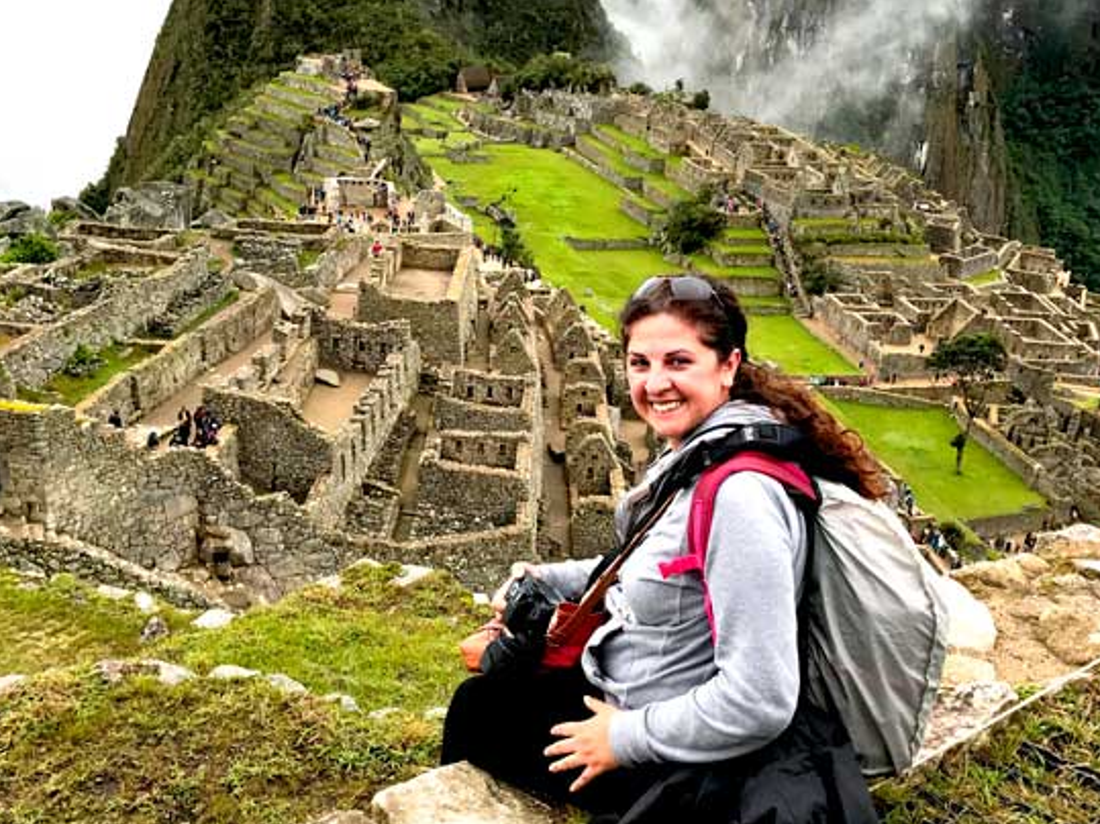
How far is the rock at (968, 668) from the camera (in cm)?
475.4
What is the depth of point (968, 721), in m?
3.881
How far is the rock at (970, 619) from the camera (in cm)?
516.6
